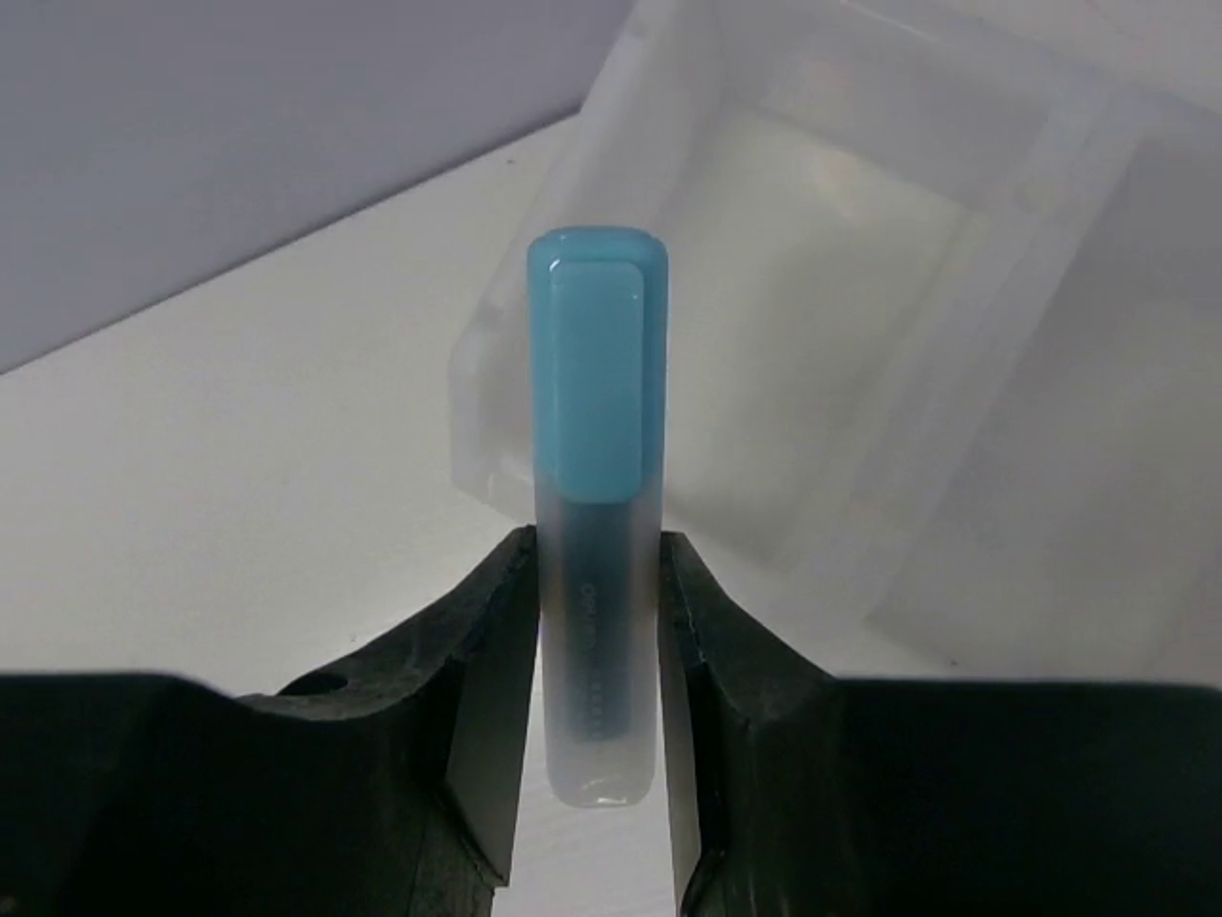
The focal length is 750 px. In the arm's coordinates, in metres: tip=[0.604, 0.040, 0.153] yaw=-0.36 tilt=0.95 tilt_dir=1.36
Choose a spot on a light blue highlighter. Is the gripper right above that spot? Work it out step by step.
Light blue highlighter: at (600, 495)
Spot straight below the gripper: (598, 549)
Offset right in the picture ≈ 0.007 m
Offset up in the picture ≈ 0.011 m
Picture right, in the arm's axes = (cos(yaw), sin(yaw)) = (cos(-0.36), sin(-0.36)) = (0.936, -0.352)
Picture up, in the arm's axes = (-sin(yaw), cos(yaw)) = (0.352, 0.936)
Move = offset right × picture right + offset up × picture up = 0.007 × (0.936, -0.352) + 0.011 × (0.352, 0.936) = (0.010, 0.008) m
Goal = tip + move = (0.604, 0.040) + (0.010, 0.008) = (0.614, 0.048) m
Length of the move = √(0.010² + 0.008²) = 0.013 m
Lined up (within 0.02 m)? 0.013 < 0.02, so yes
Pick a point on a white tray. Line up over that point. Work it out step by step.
White tray: at (842, 285)
Spot straight below the gripper: (598, 549)
Offset right in the picture ≈ 0.056 m
Offset up in the picture ≈ 0.085 m
Picture right, in the arm's axes = (cos(yaw), sin(yaw)) = (cos(-0.36), sin(-0.36)) = (0.936, -0.352)
Picture up, in the arm's axes = (-sin(yaw), cos(yaw)) = (0.352, 0.936)
Move = offset right × picture right + offset up × picture up = 0.056 × (0.936, -0.352) + 0.085 × (0.352, 0.936) = (0.082, 0.060) m
Goal = tip + move = (0.604, 0.040) + (0.082, 0.060) = (0.686, 0.100) m
Length of the move = √(0.082² + 0.060²) = 0.102 m
Lined up before the move (within 0.02 m)? 0.102 ≥ 0.02, so no
